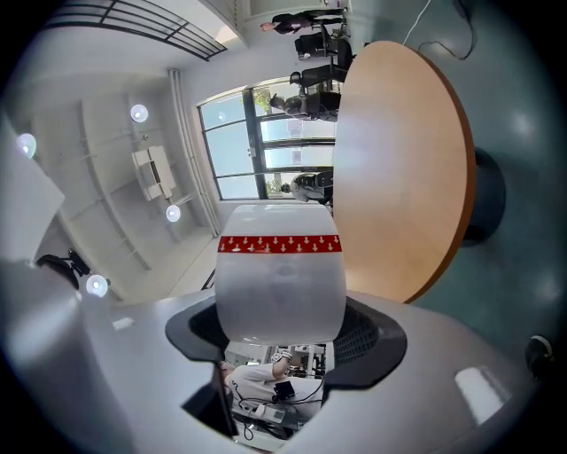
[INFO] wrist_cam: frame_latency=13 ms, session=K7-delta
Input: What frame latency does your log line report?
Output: The log line reports a frame latency of 13 ms.
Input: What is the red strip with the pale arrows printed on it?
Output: It is a red band running across the white piece in front of you.
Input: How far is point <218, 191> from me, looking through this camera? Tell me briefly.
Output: The camera sees point <218, 191> at a depth of 4.71 m.
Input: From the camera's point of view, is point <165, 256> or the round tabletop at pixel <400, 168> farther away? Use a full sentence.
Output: Of the round tabletop at pixel <400, 168> and point <165, 256>, the one sitting further away is point <165, 256>.
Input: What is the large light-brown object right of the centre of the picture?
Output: It is a table with a rounded wooden top.
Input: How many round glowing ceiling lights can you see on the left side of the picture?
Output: There are four round glowing lights.
